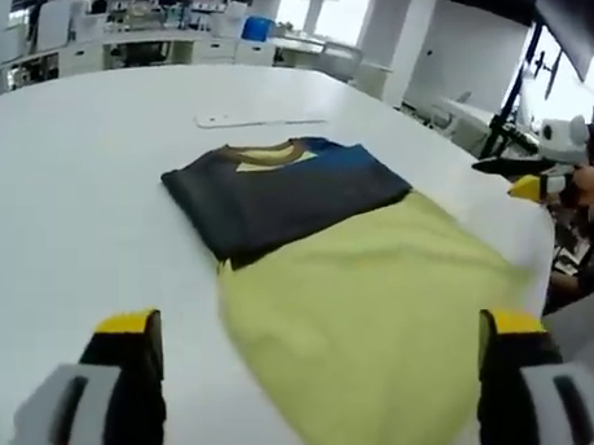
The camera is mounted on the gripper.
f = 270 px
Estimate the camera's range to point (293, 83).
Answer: 84.6 cm.
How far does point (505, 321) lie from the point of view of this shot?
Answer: 7.5 cm.
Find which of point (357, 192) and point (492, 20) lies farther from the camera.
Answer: Point (492, 20).
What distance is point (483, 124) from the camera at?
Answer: 169.9 cm.
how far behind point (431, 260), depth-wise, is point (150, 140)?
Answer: 8.2 cm.
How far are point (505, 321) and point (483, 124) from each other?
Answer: 228.9 cm.
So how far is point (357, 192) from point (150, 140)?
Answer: 33.1 cm.
